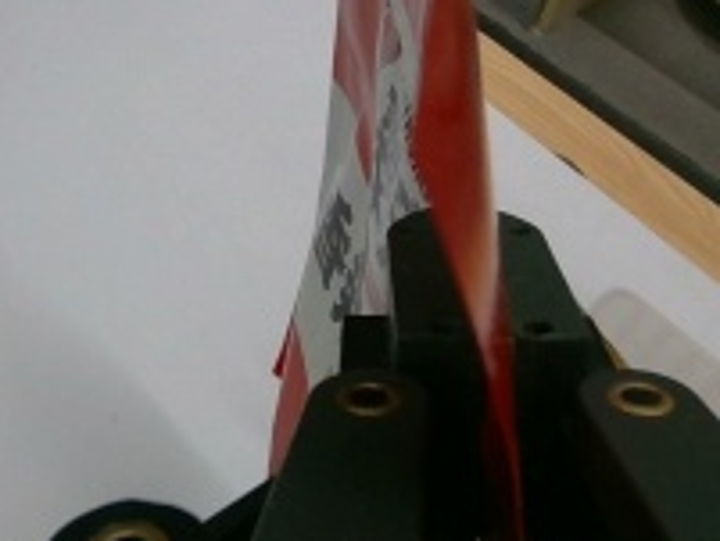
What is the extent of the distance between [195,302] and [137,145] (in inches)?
4.61

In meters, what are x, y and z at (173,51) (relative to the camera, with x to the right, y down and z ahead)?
(-0.125, -0.148, 0.521)

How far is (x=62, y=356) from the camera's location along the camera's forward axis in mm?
376

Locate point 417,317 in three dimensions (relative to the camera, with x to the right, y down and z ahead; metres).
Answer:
(0.006, 0.005, 0.083)

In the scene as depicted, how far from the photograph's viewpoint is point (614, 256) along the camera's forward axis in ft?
1.567

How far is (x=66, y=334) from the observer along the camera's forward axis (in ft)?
1.256

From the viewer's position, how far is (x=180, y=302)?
405 mm

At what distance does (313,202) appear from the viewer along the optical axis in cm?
46.0

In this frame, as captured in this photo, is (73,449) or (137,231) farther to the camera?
(137,231)

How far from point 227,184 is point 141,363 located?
0.412 ft

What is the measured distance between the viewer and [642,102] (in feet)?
5.241

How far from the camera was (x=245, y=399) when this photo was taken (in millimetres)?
379

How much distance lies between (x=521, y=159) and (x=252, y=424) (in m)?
0.259

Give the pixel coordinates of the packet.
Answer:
(402,98)

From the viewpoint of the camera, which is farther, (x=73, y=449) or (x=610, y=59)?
(x=610, y=59)

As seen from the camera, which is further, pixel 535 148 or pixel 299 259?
pixel 535 148

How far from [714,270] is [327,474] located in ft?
1.668

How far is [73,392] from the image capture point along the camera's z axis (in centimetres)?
36.5
